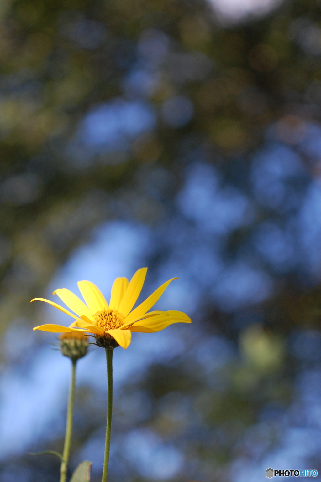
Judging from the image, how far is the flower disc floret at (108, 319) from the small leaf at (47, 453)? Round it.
6 cm.
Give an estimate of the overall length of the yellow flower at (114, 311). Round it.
7 cm.
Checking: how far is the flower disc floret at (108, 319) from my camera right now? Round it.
23 cm.
